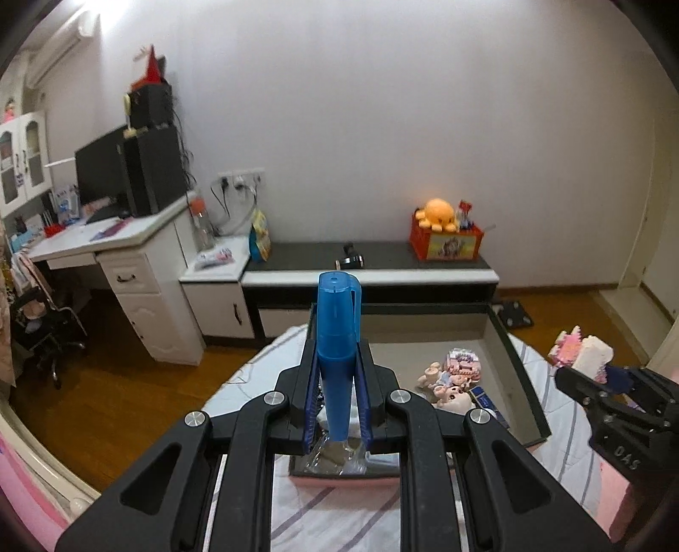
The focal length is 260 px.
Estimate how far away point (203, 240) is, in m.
1.188
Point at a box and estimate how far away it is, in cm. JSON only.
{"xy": [432, 246], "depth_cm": 114.1}
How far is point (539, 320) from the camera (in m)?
1.339
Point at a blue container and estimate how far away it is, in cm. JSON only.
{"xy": [338, 313], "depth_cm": 9.4}
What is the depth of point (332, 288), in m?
0.095
